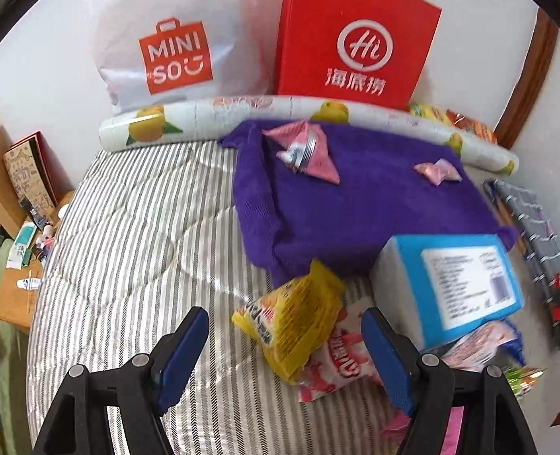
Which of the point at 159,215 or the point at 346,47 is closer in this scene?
the point at 159,215

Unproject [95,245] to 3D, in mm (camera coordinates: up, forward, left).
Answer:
(-15, 205, 195)

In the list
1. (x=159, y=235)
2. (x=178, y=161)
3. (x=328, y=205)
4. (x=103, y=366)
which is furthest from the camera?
(x=178, y=161)

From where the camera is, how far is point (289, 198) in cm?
25.7

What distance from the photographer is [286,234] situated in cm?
19.5

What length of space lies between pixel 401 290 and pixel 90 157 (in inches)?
26.11

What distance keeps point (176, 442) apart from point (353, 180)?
32.7cm

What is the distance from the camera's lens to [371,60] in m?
0.28

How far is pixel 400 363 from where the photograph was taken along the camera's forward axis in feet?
0.21

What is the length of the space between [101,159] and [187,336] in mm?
352

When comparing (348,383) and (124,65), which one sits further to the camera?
(124,65)

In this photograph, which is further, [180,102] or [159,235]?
[180,102]

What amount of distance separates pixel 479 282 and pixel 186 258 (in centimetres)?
25.9

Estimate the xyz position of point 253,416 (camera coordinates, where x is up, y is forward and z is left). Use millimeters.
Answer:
(-132, 133, 19)

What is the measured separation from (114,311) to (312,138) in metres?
0.26

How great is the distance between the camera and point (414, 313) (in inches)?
5.48

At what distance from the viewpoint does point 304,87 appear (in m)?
0.33

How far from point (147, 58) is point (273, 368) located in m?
0.37

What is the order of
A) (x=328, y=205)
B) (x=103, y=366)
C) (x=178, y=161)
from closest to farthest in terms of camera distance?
1. (x=103, y=366)
2. (x=328, y=205)
3. (x=178, y=161)

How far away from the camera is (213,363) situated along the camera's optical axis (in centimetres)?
15.6

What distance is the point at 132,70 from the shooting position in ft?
0.77

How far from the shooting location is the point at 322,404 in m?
0.14

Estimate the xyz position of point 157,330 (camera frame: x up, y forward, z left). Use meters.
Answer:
(-0.080, 0.165, 0.099)
